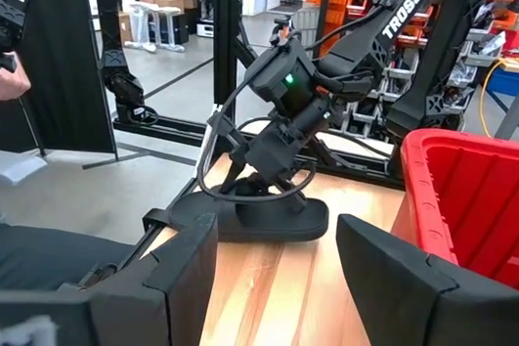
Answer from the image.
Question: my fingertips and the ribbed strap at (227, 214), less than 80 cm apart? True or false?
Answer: True.

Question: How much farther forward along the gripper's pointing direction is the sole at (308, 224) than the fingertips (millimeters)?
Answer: The sole at (308, 224) is 291 mm ahead.

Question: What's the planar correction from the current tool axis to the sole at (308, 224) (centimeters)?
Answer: To center the sole at (308, 224) on the tool axis, the gripper moves 7.5 cm right and 16.4 cm down.

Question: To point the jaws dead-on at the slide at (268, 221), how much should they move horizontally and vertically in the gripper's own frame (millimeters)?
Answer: The alignment correction needed for the slide at (268, 221) in the gripper's frame is 20 mm right and 163 mm down.

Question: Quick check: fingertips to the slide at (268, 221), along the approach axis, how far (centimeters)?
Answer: About 29.7 cm.

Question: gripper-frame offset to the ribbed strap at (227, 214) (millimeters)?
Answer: Move the gripper 37 mm left, 152 mm down and 298 mm forward.

